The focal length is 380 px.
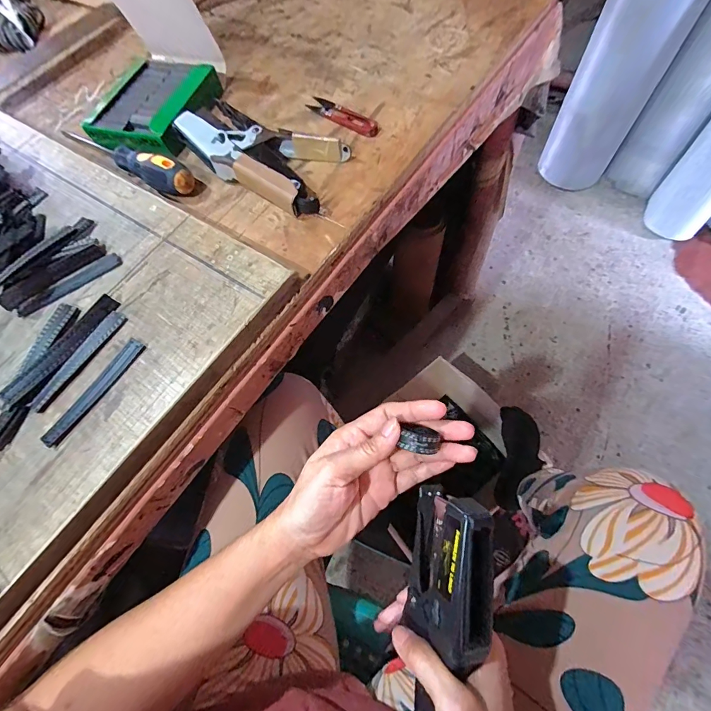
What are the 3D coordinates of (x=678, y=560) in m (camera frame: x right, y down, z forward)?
(0.260, 0.165, 0.304)

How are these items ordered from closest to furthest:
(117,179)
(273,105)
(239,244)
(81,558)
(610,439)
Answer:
(81,558), (239,244), (117,179), (273,105), (610,439)

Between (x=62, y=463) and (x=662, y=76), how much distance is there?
1592mm

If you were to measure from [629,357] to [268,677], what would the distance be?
46.08 inches

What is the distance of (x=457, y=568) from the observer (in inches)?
9.26

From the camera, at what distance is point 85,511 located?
0.253 m

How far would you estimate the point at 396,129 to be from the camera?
16.08 inches

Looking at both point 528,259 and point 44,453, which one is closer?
point 44,453

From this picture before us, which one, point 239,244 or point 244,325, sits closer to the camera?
point 244,325

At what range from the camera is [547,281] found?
1213mm

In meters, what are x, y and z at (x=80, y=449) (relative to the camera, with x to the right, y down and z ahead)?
(-0.195, 0.066, 0.267)

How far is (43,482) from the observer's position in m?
0.260

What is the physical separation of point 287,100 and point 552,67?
16.16 inches

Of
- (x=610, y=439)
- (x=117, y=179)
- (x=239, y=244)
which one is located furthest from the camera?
(x=610, y=439)

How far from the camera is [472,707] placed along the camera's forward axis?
0.216 m

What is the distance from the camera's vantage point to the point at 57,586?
260mm

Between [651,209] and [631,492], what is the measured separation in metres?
1.310

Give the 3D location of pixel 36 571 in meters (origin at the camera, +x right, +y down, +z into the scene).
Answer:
(-0.205, 0.138, 0.242)

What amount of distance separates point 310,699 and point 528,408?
0.915 metres

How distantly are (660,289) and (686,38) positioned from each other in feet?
2.150

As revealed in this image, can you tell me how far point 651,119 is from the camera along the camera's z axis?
116.1 cm

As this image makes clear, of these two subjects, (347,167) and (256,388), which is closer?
(256,388)

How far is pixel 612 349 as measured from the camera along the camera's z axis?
3.593 feet
